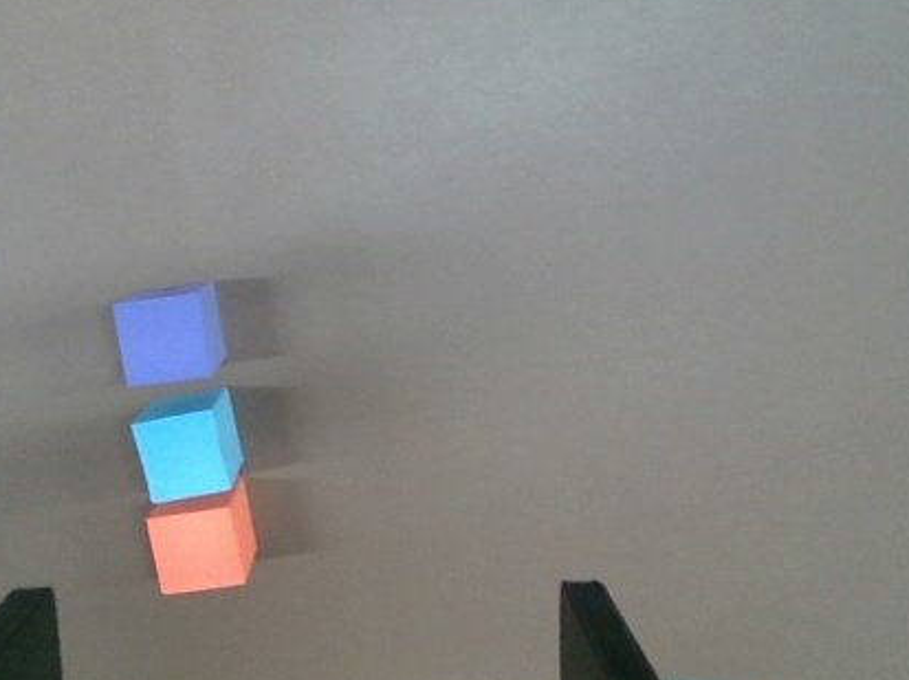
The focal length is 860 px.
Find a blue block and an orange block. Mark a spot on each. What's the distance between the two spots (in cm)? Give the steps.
Blue block: at (188, 436), depth ≈ 60.8 cm
Orange block: at (201, 538), depth ≈ 61.5 cm
Gap across the image ≈ 7.5 cm
Depth gap = 61.5 − 60.8 = 0.7 cm
Straight-line distance = √(gap across the image² + depth gap²) = √(7.5² + 0.7²) = 7.5 cm
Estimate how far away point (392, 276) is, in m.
0.642
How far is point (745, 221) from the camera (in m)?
0.628
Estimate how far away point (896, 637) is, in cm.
68.1
